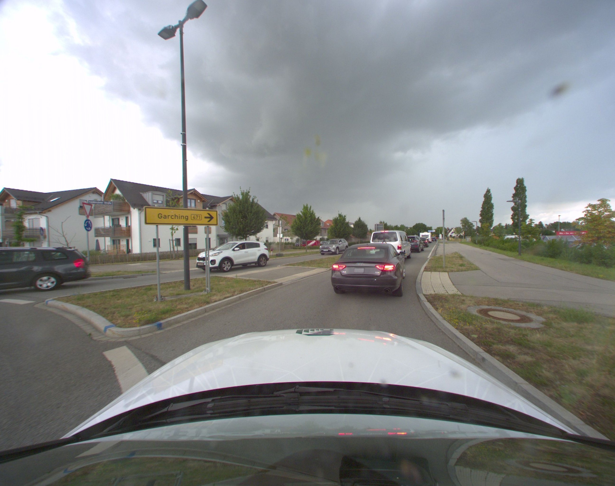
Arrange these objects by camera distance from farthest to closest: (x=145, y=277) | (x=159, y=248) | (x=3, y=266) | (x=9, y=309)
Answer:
(x=159, y=248)
(x=145, y=277)
(x=3, y=266)
(x=9, y=309)

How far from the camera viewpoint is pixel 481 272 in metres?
8.97

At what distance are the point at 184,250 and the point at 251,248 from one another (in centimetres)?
2368

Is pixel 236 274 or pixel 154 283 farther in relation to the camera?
pixel 236 274

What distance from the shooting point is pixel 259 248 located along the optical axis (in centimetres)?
1436

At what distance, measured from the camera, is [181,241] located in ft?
106

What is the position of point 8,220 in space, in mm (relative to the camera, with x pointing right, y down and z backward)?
(-41967, -2931, -31820)

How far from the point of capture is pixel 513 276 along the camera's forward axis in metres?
7.96

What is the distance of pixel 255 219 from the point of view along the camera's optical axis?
2254 centimetres

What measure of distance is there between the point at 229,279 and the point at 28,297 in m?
5.83

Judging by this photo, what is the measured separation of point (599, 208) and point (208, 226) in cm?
2770

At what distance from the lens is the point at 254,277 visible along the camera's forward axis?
9.88m

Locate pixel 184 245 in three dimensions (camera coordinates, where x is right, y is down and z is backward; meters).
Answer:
(-18.06, 0.56, -32.49)

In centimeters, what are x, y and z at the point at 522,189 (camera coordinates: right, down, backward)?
(5759, -1417, -6294)

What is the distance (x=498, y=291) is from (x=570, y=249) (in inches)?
817

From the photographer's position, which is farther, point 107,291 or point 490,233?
point 490,233

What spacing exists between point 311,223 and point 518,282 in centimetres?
2729

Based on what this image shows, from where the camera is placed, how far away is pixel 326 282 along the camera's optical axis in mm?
8355

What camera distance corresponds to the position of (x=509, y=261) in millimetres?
13302

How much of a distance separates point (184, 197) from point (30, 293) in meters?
27.2

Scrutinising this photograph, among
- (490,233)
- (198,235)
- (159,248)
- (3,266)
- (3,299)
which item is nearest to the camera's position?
(3,299)

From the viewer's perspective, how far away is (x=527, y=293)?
5.55m

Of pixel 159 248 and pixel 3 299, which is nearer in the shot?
pixel 3 299
